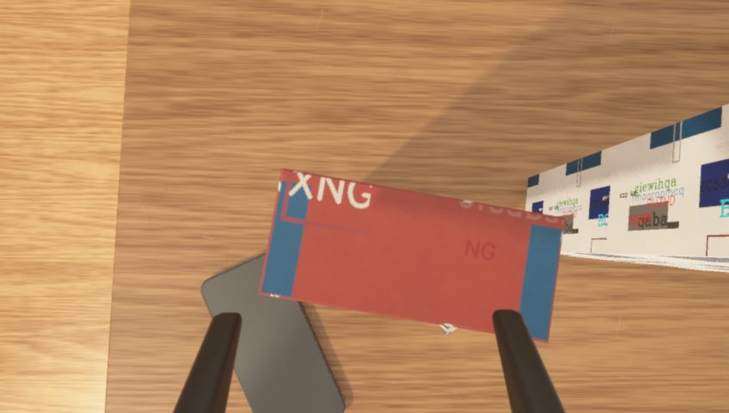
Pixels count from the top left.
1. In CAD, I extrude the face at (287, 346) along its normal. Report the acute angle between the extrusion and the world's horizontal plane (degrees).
90
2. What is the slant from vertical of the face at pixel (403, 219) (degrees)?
90
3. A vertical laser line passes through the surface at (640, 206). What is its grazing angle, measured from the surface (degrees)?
0
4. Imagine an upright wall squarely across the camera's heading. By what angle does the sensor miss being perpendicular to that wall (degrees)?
5
